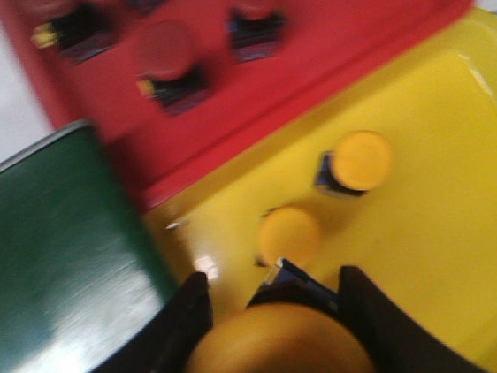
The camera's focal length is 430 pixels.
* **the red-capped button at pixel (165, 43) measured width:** 3.6 cm
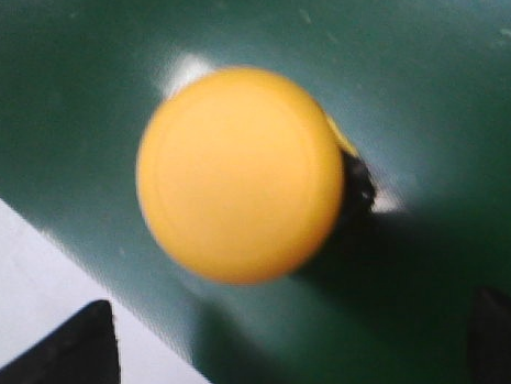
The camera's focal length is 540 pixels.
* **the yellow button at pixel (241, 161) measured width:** 3.5 cm
